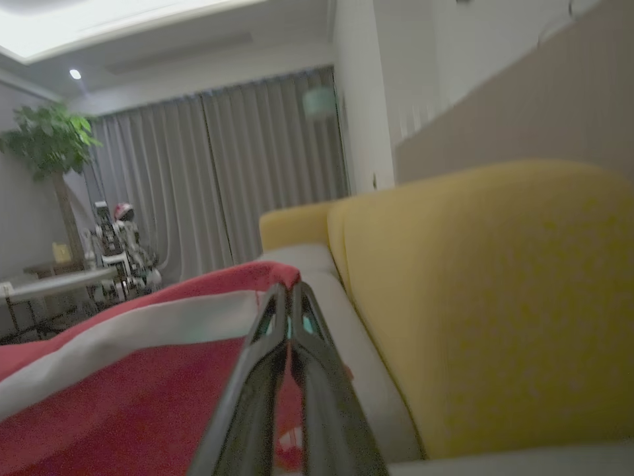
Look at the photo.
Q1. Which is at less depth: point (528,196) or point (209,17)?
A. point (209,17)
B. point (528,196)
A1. B

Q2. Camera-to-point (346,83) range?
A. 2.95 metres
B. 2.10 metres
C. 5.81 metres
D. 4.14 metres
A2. A

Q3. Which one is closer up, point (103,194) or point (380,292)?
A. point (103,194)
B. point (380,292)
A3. B

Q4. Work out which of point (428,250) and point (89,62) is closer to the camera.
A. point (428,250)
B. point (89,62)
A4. A

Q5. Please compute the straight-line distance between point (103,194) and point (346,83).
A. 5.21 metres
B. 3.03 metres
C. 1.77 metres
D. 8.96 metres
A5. B

